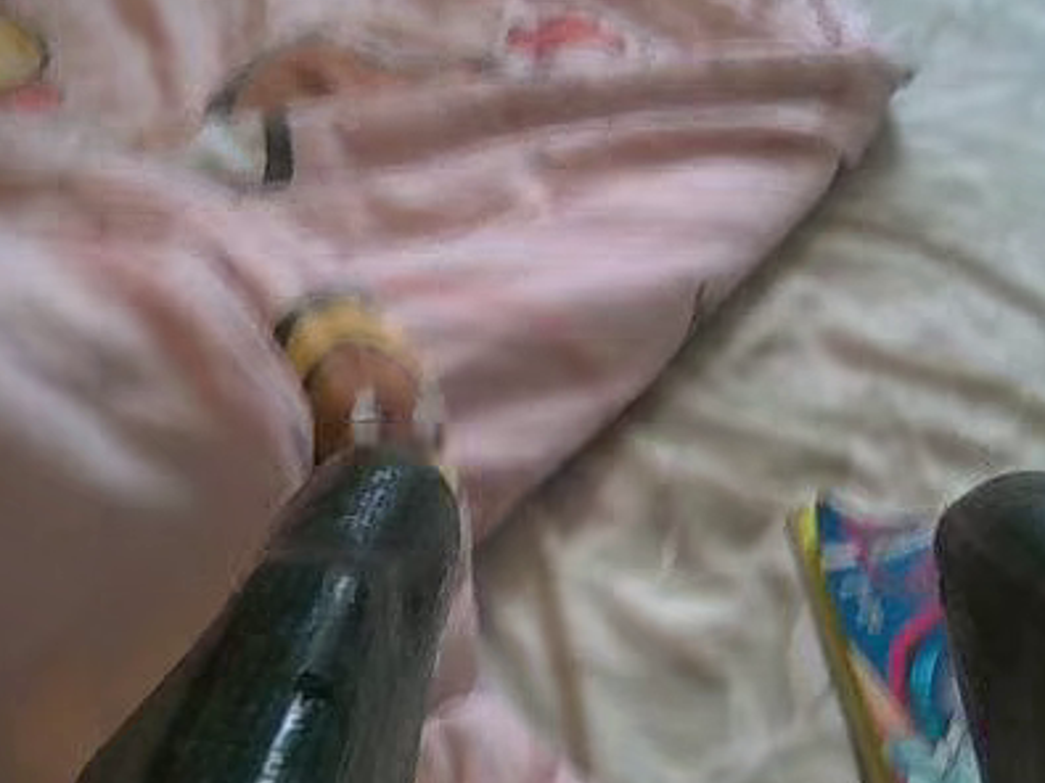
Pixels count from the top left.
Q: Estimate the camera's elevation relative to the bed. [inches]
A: It's 10.9 inches up.
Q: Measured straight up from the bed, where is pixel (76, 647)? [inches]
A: It's 2.8 inches up.
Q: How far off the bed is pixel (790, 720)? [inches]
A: Its height is 0.0 inches.
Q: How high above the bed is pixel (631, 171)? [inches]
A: It's 1.5 inches up.
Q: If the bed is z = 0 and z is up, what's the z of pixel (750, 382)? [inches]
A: It's 0.0 inches up.
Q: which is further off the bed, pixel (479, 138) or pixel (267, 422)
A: It's pixel (267, 422).
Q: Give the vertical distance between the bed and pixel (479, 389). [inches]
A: It's 1.9 inches up.
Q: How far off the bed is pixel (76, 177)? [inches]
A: Its height is 3.3 inches.
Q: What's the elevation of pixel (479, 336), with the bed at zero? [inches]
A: Its height is 2.3 inches.
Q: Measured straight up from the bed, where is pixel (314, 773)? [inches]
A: Its height is 8.6 inches.
